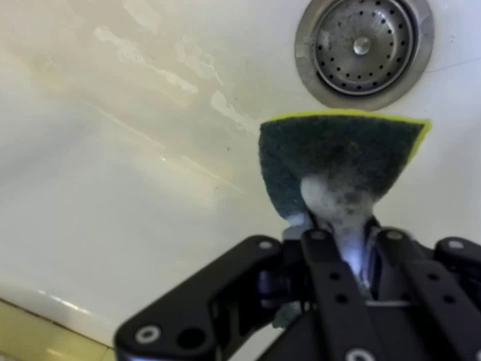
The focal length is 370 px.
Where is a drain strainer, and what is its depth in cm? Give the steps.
Location: (365, 28)
Edges: (314, 47), (412, 47)
Span in pixels = 412 − 314 = 98 px
Real span ≈ 8.0 cm
Distance from the camera = focal length × real span / span in pixels = 370 × 8.0 / 98 = 30.2 cm
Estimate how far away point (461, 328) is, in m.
0.08
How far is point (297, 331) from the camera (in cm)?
8.6
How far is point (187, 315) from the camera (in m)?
0.09
